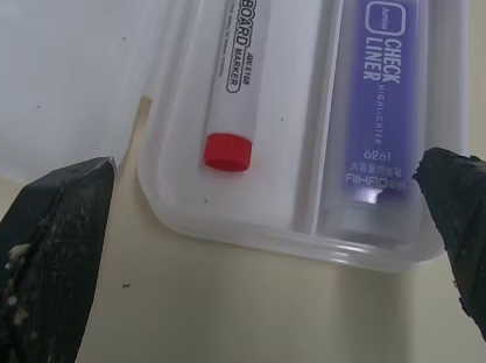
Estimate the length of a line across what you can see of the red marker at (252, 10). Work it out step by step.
True span ~ 1.3 cm
Edges: (227, 7), (269, 13)
Span in the image = sqrt((269 - 227)**2 + (13 - 7)**2) = 42 px
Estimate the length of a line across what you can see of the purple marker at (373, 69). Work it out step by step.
True span ~ 2.8 cm
Edges: (337, 66), (426, 74)
Span in the image = sqrt((426 - 337)**2 + (74 - 66)**2) = 89 px
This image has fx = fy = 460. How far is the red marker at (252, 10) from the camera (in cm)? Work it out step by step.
Depth = focal length * true span / span in the image = 460 * 1.3 / 42 = 14.2 cm
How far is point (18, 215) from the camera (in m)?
0.07
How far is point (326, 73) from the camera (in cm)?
14.2
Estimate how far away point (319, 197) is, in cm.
12.9
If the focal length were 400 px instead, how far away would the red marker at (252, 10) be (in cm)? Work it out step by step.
Depth = focal length * true span / span in the image = 400 * 1.3 / 42 = 12.4 cm
